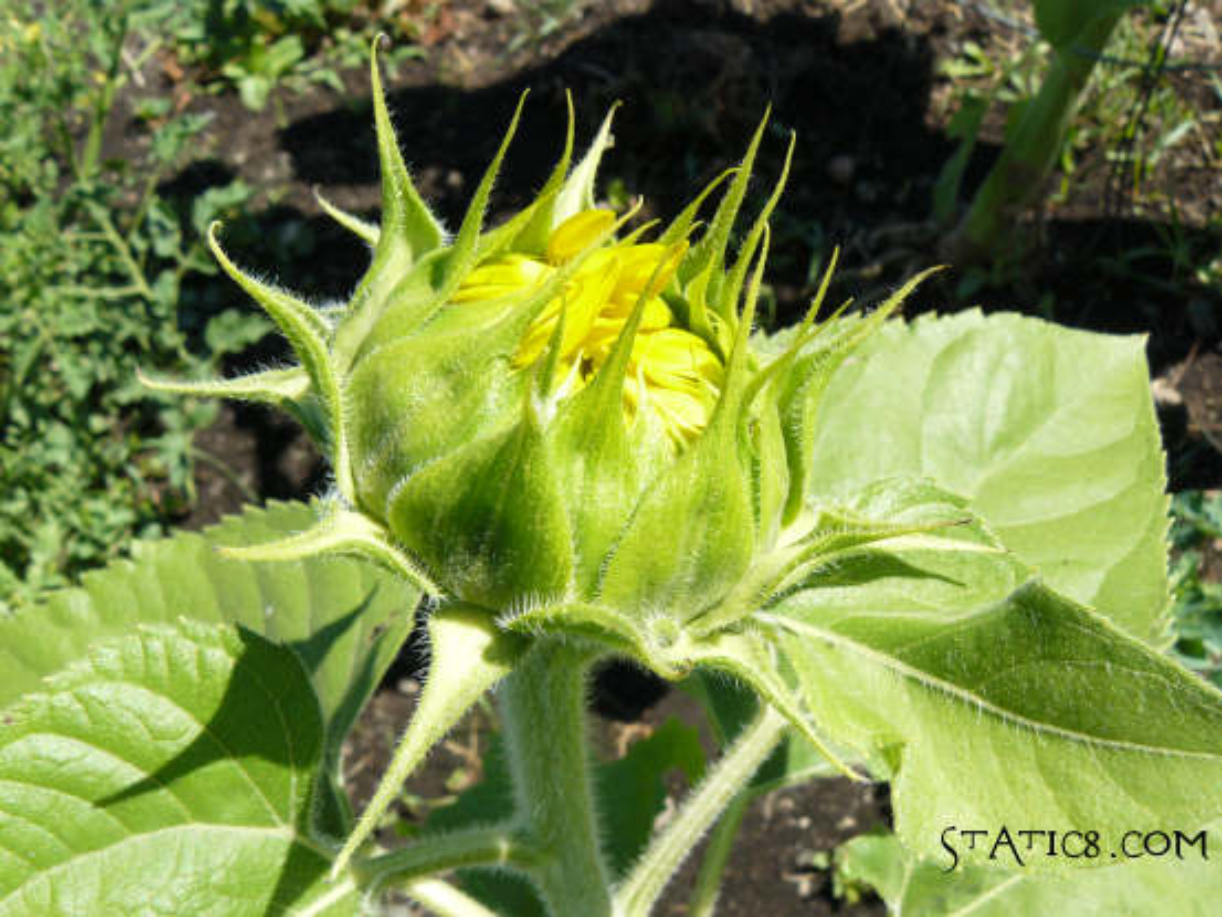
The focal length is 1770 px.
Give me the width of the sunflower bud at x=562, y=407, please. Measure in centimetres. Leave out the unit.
10.4

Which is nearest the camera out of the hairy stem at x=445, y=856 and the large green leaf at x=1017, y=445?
hairy stem

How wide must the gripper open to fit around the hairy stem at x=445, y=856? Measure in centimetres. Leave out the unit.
0.6

